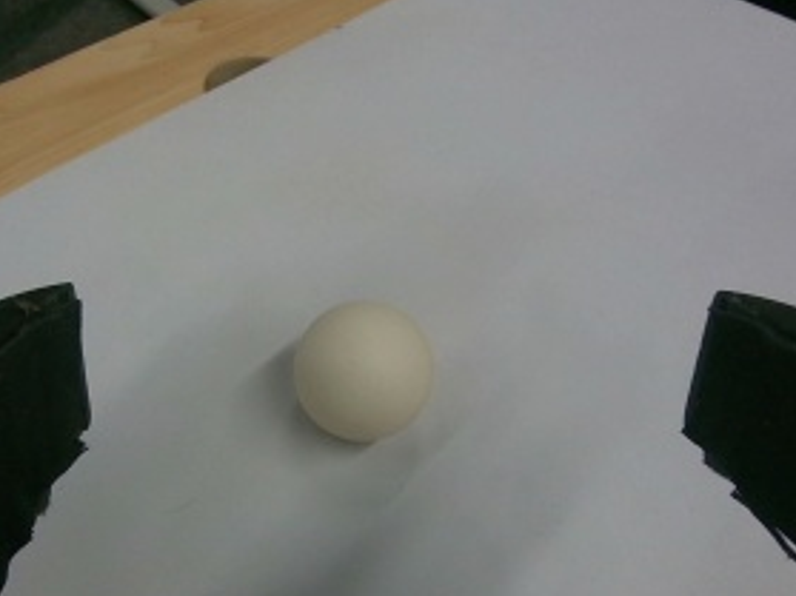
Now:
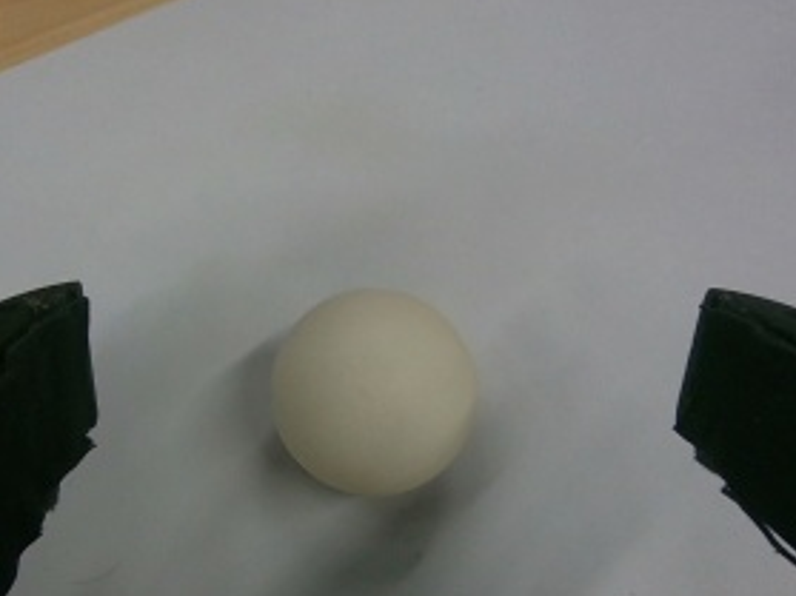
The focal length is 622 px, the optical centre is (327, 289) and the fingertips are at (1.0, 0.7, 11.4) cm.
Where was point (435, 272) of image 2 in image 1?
[411, 294]
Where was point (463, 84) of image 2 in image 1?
[437, 150]
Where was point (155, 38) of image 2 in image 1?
[188, 127]
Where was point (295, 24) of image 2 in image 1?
[298, 110]
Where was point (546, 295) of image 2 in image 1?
[501, 309]
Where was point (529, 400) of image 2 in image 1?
[482, 386]
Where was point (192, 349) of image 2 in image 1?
[231, 355]
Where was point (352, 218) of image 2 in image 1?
[347, 256]
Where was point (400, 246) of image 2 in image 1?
[384, 276]
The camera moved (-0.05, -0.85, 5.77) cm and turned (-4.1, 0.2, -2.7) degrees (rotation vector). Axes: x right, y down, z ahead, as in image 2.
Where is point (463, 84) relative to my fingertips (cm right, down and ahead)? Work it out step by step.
Same point in image 1: (437, 150)
Lens distortion: small
With the camera's turn undone = (437, 150) rotated by (4.1, -0.2, 2.7) degrees = (444, 108)
Parallax in y = 108 - 84 = 24 px
Pixels from centre = 108 - 289 = -181 px
Depth = (focal length * move down - pixels from centre * move ahead) / parallax = (622 * (-0.85) - (-181) * 5.77) / 24 = (-528.7 - (-1044.37)) / 24 = 515.67 / 24 = 21.5 cm
Right of the camera = (x - centre x) * depth / focal length = (463 - 327) * 21.5 / 622 = 4.7 cm
Down from the camera = (y - centre y) * depth / focal length = (84 - 289) * 21.5 / 622 = -7.1 cm
From the fingertips = (right, down, depth) - fingertips = (4.7, -7.1, 21.5) - (1.0, 0.7, 11.4) = (3.7, -7.8, 10.1) cm
Between the fingers? no
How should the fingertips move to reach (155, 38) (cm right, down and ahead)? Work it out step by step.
Same point in image 1: (188, 127)
Lens distortion: small
With the camera's turn undone = (188, 127) rotated by (4.1, -0.2, 2.7) degrees = (192, 72)
Parallax in x = 192 - 155 = 37 px
Pixels from centre = 192 - 327 = -135 px
Depth = (focal length * move right - pixels from centre * move ahead) / parallax = (622 * (-0.05) - (-135) * 5.77) / 37 = (-31.1 - (-778.95)) / 37 = 747.85 / 37 = 20.2 cm
Right of the camera = (x - centre x) * depth / focal length = (155 - 327) * 20.2 / 622 = -5.6 cm
Down from the camera = (y - centre y) * depth / focal length = (38 - 289) * 20.2 / 622 = -8.2 cm
From the fingertips = (right, down, depth) - fingertips = (-5.6, -8.2, 20.2) - (1.0, 0.7, 11.4) = (-6.6, -8.9, 8.8) cm
Between the fingers? no
